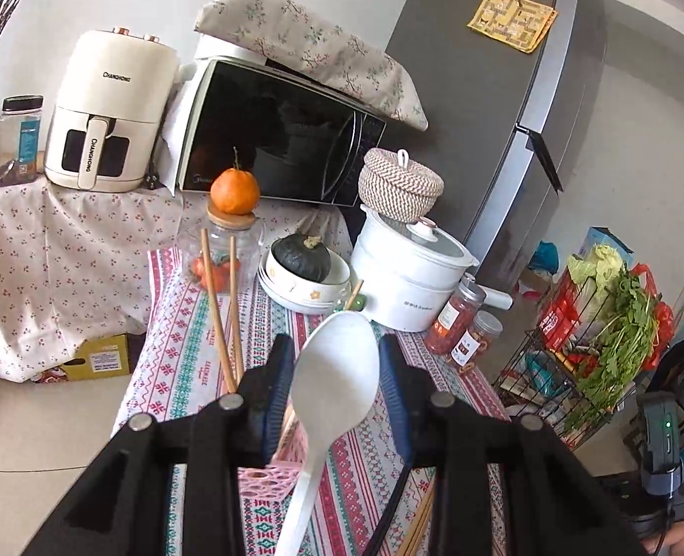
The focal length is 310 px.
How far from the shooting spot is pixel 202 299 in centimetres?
44.9

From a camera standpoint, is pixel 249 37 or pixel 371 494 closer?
pixel 371 494

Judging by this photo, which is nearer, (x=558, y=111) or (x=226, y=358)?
(x=226, y=358)

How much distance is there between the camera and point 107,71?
0.298 m

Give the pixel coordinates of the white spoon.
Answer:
(336,392)

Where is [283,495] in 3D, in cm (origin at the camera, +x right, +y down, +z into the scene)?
(-5.3, 20.6, 23.1)

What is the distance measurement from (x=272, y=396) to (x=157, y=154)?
609 millimetres

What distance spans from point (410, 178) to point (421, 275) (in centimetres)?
17.2

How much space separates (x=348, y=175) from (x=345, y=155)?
0.053 metres

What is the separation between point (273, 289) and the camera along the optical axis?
1.634ft

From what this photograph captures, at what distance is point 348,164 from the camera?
688mm

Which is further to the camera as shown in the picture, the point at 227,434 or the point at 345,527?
the point at 345,527

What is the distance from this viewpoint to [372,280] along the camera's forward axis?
55.0cm

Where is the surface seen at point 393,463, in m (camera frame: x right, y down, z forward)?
(0.064, 0.230, 0.326)

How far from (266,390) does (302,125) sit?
590 mm

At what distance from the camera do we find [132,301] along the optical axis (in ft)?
1.829

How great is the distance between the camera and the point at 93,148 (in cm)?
32.2

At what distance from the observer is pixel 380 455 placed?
13.10 inches
